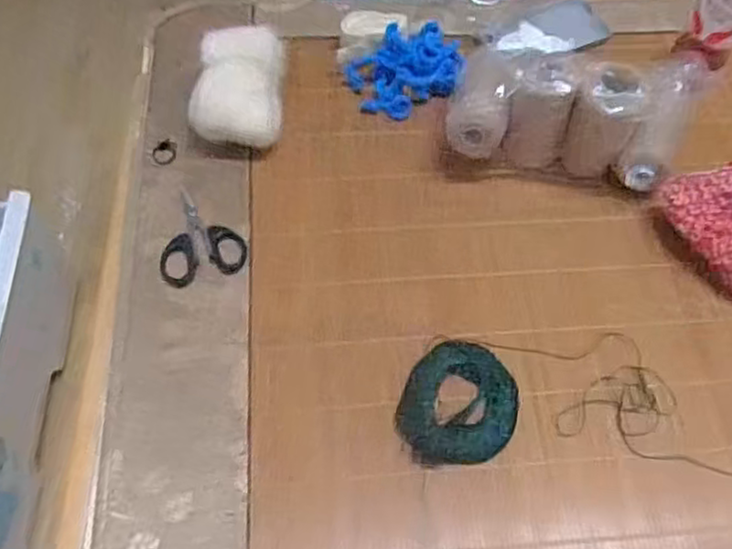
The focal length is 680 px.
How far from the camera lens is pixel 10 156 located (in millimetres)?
1647

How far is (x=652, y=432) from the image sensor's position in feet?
1.801

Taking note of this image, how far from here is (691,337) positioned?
597 millimetres

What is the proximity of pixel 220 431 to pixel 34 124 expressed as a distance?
4.520 ft

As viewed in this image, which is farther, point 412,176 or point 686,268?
point 412,176

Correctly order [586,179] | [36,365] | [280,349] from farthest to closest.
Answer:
1. [36,365]
2. [586,179]
3. [280,349]

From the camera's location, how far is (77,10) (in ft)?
5.818

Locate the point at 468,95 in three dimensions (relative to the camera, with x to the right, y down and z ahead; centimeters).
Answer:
(9.8, -16.7, 64.8)

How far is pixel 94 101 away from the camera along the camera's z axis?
5.635ft

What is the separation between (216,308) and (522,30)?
18.65 inches

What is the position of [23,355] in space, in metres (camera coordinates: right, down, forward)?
(-0.458, 0.111, 0.944)

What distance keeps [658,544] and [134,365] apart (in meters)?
0.444

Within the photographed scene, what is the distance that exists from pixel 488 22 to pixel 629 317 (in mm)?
403

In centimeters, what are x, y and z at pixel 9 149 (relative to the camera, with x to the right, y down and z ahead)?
(-81.4, -28.2, 164.7)

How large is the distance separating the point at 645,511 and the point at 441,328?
224mm

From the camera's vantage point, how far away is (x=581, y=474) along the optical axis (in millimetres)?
530

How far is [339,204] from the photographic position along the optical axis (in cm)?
68.3

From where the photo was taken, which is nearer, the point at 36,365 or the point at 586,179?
the point at 586,179

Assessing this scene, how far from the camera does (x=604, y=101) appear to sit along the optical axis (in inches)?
23.82

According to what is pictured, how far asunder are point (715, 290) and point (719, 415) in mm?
124

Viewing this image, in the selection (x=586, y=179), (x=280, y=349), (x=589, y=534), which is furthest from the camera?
(x=586, y=179)

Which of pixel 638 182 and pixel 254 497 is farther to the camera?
pixel 638 182

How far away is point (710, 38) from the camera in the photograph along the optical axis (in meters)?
0.707
